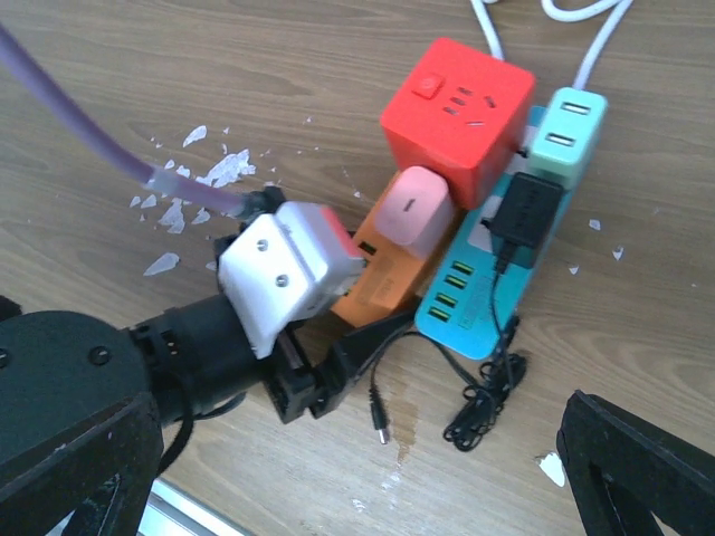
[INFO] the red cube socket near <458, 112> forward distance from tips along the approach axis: 166 millimeters
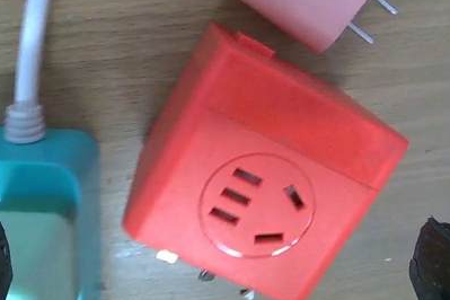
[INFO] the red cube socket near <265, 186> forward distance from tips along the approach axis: 22 millimeters
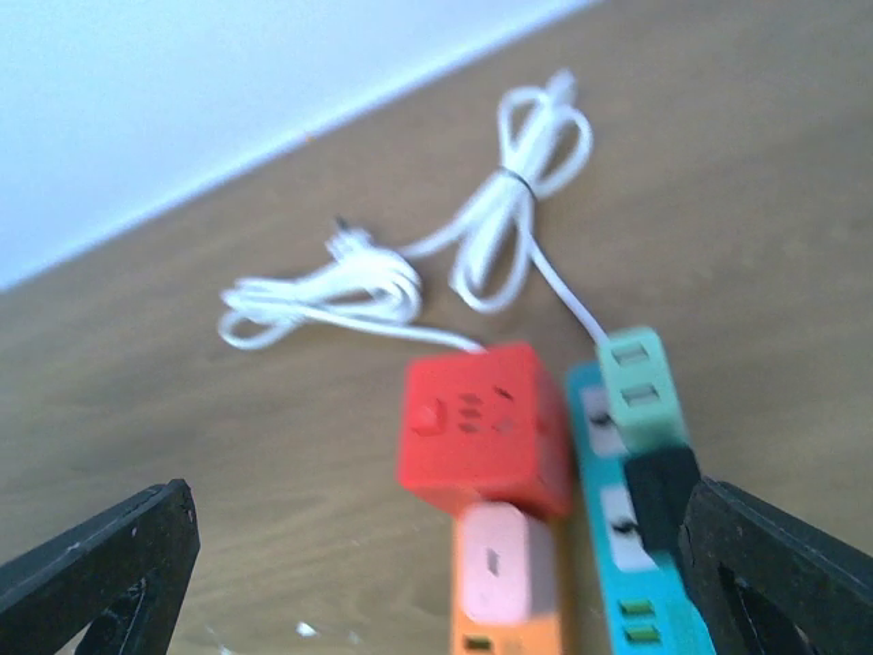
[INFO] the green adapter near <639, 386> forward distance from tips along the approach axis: 107 millimeters
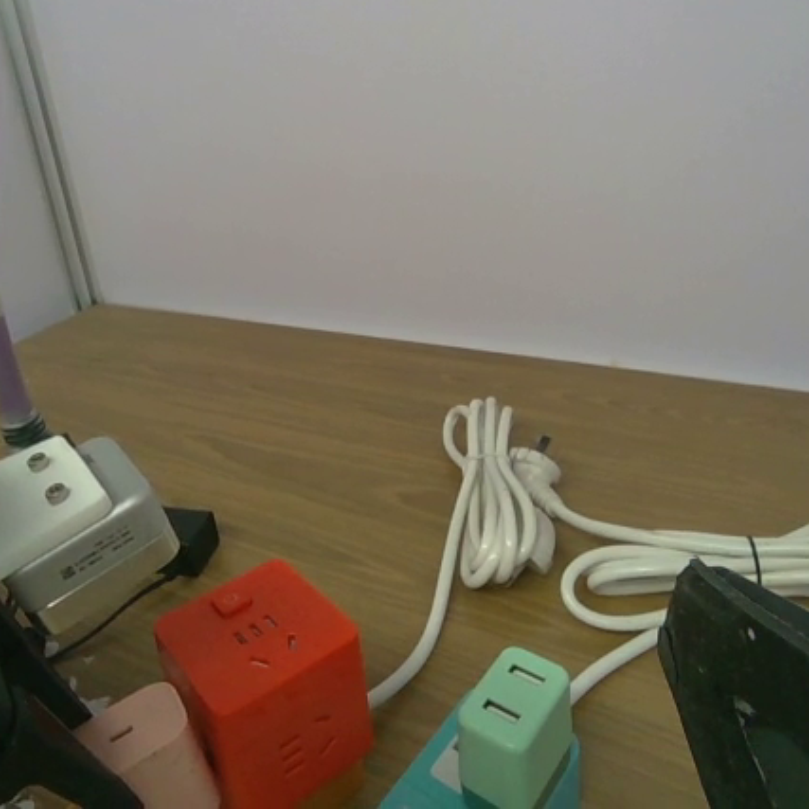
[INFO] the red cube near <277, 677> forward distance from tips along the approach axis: 104 millimeters
